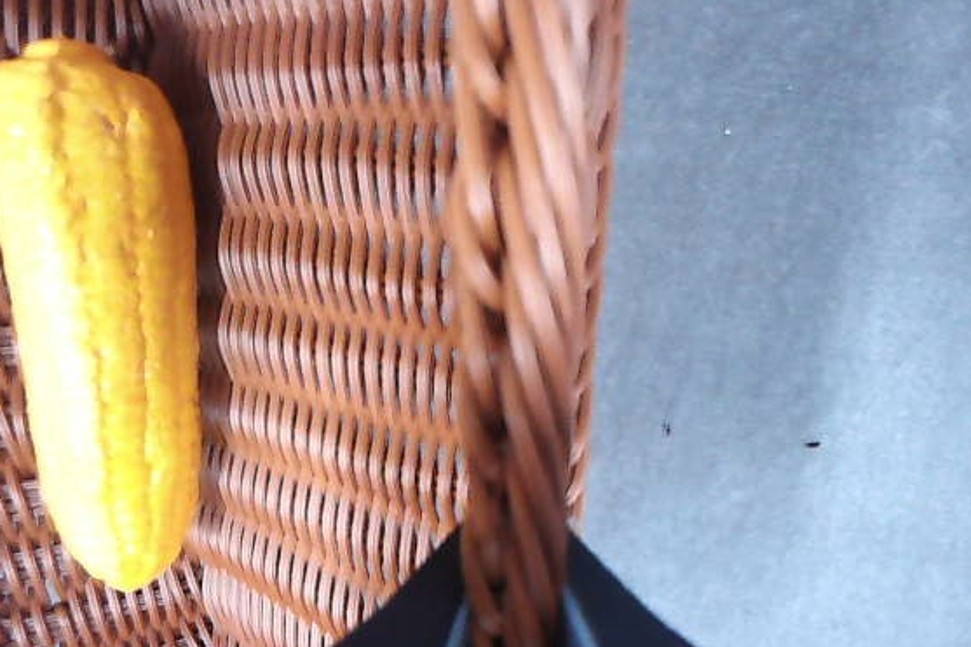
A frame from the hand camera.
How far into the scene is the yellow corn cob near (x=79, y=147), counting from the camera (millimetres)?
179

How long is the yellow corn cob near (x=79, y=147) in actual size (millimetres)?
134

